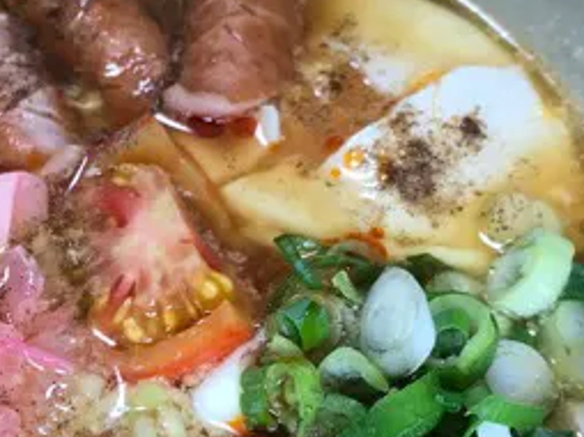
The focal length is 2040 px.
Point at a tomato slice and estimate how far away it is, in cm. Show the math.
Pixel: (159, 279)
Opposite edges: (118, 164), (189, 373)
Size in the image = √((189 − 118)² + (373 − 164)²) = 221 px
Real size ≈ 2.9 cm
Depth = focal length × real size ÷ size in the image = 2040 × 2.9 ÷ 221 = 26.8 cm
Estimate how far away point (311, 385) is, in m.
0.251
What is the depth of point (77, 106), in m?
0.294
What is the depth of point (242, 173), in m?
0.285
